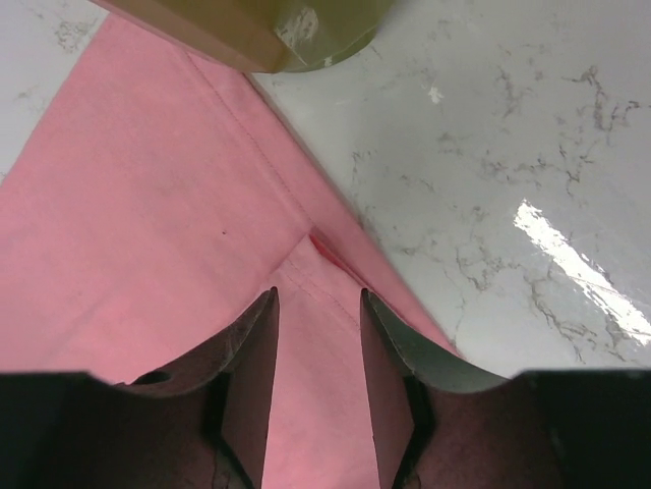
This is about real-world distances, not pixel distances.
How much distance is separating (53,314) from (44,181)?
0.089m

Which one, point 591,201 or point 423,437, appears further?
point 591,201

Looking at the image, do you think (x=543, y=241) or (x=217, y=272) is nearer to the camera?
(x=543, y=241)

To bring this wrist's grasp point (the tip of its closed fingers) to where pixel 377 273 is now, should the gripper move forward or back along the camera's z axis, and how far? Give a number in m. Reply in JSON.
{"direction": "forward", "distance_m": 0.038}

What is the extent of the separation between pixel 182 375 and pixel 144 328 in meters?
0.187

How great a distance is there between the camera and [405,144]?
6.86 inches

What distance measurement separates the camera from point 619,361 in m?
0.158

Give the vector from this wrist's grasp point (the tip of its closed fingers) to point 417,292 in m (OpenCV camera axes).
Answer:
(0.045, 0.001, 0.033)

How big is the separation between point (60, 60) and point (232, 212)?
14.6 cm

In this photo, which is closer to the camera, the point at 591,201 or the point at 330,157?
the point at 591,201

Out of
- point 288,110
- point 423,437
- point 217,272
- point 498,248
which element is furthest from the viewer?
point 217,272

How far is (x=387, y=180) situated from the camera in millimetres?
179

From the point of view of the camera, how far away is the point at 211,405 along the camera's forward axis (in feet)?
0.202

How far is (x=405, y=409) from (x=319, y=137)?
0.470ft

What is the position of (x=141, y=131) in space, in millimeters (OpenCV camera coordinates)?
(-102, -63, 221)

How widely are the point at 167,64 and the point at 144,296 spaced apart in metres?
0.132

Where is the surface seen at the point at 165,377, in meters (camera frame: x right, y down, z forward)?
(-0.029, 0.024, 0.073)

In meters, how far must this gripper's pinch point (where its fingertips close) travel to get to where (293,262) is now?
0.055

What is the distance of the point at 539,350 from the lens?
16.7 cm

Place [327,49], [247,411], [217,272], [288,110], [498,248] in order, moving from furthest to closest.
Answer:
[217,272], [288,110], [498,248], [327,49], [247,411]

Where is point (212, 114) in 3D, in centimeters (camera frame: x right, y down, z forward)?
(-5.7, -6.7, 20.4)

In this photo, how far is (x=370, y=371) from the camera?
11.7cm

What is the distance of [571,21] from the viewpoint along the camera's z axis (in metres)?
0.147

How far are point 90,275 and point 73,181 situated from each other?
0.059 metres

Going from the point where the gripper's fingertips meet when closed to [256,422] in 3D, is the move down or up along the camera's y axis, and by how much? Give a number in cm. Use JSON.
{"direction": "down", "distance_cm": 2.4}

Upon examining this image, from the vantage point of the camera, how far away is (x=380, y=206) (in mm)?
182

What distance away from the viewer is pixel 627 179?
0.148 metres
